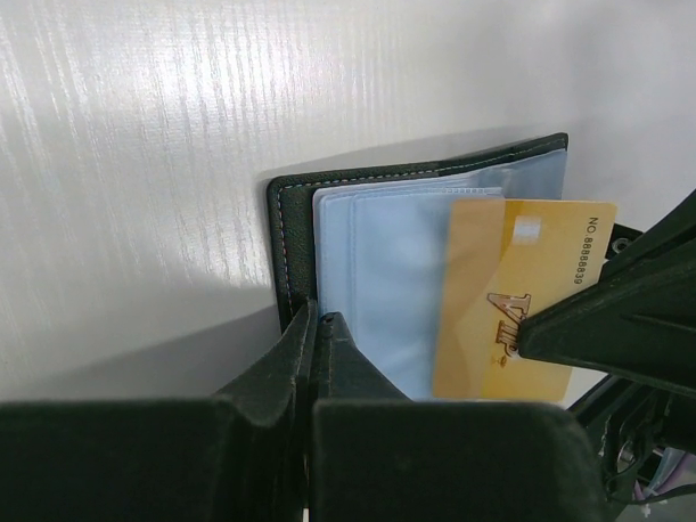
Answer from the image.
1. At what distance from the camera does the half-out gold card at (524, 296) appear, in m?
0.16m.
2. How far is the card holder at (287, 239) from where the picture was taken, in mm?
139mm.
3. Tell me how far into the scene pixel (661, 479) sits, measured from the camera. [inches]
18in.
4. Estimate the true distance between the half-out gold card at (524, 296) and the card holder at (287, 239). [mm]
89mm.
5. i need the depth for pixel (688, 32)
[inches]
12in.
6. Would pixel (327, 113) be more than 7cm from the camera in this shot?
Yes.
